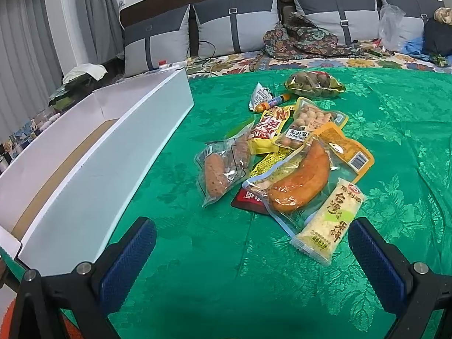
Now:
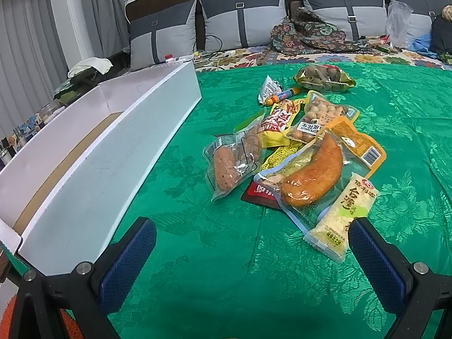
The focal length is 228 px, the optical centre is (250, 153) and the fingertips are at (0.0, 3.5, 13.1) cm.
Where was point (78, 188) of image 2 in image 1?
[75, 194]
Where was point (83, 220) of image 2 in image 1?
[80, 225]
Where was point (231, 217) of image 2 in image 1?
[221, 222]
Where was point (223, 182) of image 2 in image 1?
[213, 188]
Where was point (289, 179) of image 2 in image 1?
[277, 186]
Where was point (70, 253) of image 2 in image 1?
[68, 257]
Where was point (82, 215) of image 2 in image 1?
[79, 220]
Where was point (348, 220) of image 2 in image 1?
[334, 225]
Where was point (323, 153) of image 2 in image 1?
[310, 160]
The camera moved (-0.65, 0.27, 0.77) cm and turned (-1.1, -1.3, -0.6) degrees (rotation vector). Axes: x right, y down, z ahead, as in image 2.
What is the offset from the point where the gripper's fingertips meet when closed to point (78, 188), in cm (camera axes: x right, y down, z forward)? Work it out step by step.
Match in image 1: (75, 194)
Lens distortion: too large to triangulate
Depth by eye ≈ 18.2 cm
Right of the camera ≈ -17.7 cm
Down from the camera ≈ 3.6 cm
From the fingertips = (right, down, depth) - fingertips = (-17.7, 3.6, 18.2) - (0.0, 3.5, 13.1) = (-17.7, 0.1, 5.1) cm
Between the fingers? no
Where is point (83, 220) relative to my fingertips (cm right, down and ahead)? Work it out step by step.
Match in image 1: (80, 225)
Lens distortion: too large to triangulate
Depth by eye ≈ 18.4 cm
Right of the camera ≈ -17.6 cm
Down from the camera ≈ 7.1 cm
From the fingertips = (right, down, depth) - fingertips = (-17.6, 7.1, 18.4) - (0.0, 3.5, 13.1) = (-17.6, 3.6, 5.3) cm
Between the fingers? no
